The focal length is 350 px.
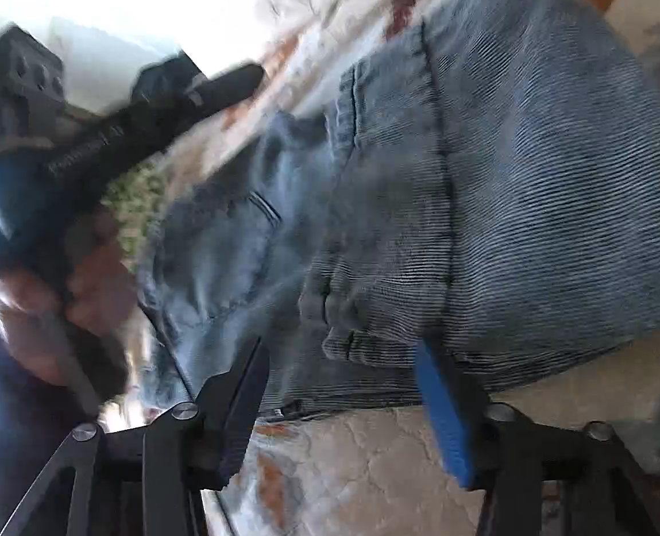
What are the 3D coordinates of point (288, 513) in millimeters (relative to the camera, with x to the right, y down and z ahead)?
(-26, 150, 176)

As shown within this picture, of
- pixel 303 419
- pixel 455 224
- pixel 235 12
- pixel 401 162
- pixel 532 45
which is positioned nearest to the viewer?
pixel 532 45

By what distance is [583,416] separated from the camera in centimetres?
9.0

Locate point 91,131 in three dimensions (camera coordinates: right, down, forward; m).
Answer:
(-0.081, -0.045, 0.093)

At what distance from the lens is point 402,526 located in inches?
4.95

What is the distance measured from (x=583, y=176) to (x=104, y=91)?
1.49 m

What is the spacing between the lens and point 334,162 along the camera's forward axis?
7.97 inches

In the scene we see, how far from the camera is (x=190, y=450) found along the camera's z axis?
0.07 metres

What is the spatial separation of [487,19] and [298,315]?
0.565ft

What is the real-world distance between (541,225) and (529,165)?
0.065ft

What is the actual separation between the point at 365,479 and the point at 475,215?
131 millimetres

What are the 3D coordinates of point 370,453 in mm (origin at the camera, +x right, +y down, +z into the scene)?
(19, 90, 153)

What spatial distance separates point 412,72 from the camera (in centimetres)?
15.3

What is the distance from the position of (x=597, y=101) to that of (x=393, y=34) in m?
0.21

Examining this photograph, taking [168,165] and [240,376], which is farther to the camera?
[168,165]

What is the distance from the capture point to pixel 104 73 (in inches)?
36.82

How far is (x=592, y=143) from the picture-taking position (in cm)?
7.6

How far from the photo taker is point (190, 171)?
1.651 ft

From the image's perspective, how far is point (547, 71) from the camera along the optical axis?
8.6 centimetres

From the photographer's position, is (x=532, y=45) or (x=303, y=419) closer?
(x=532, y=45)

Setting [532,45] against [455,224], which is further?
[455,224]

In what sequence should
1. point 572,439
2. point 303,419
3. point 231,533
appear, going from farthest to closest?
point 231,533 → point 303,419 → point 572,439

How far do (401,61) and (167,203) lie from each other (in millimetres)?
496
